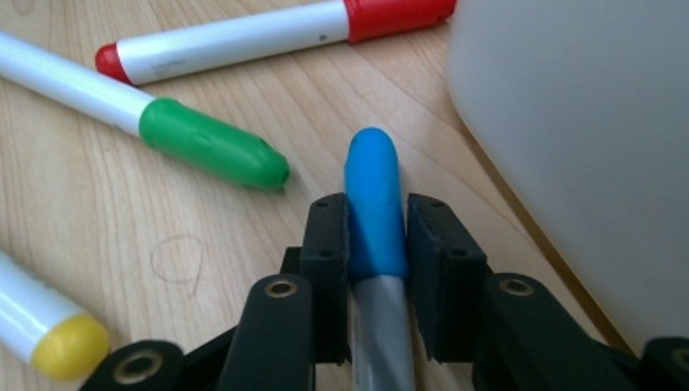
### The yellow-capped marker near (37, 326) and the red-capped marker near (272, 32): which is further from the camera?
The farther one is the red-capped marker.

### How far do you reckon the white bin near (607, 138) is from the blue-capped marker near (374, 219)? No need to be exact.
Straight line: 5 cm.

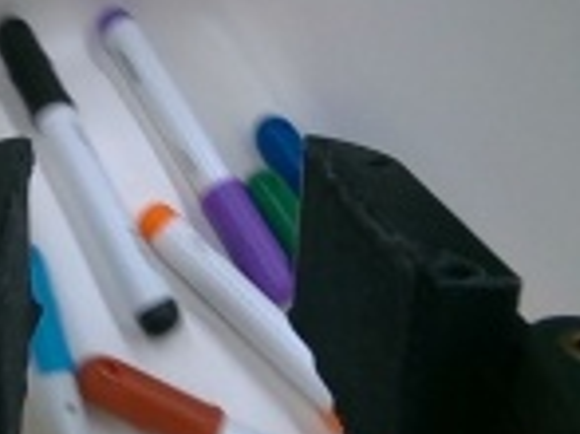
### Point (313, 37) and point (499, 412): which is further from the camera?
The farther one is point (313, 37).

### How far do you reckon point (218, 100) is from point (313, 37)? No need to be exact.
Straight line: 5 cm.

